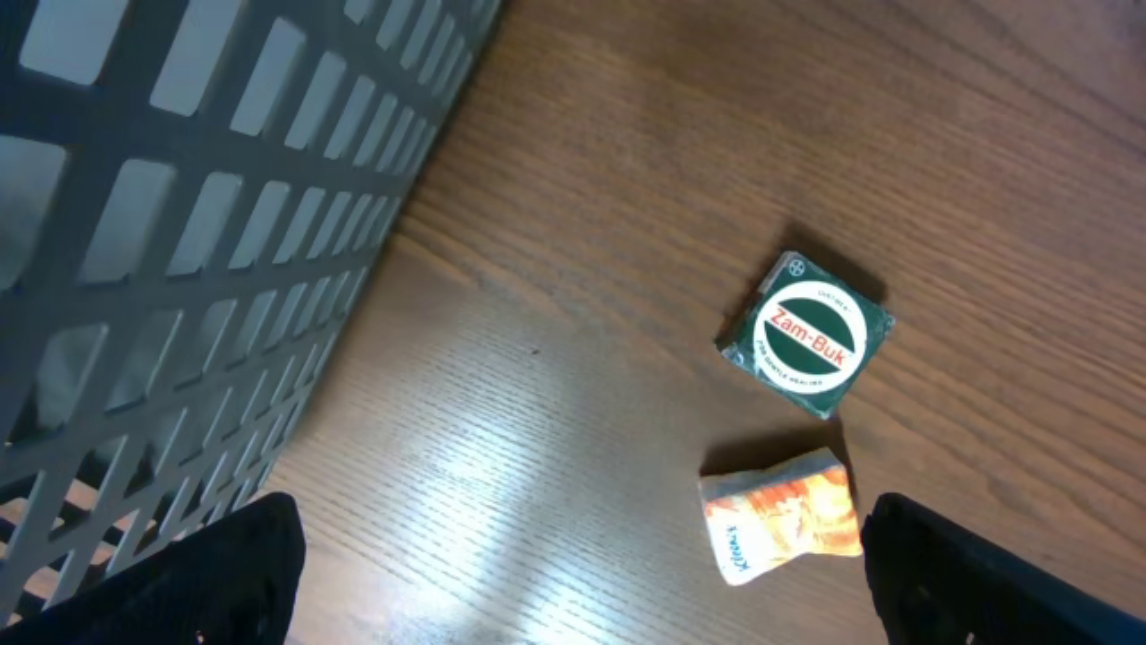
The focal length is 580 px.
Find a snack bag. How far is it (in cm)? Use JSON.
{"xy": [778, 509], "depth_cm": 28.8}
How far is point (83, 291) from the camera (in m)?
0.113
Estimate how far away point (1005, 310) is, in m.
0.303
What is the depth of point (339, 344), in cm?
33.0
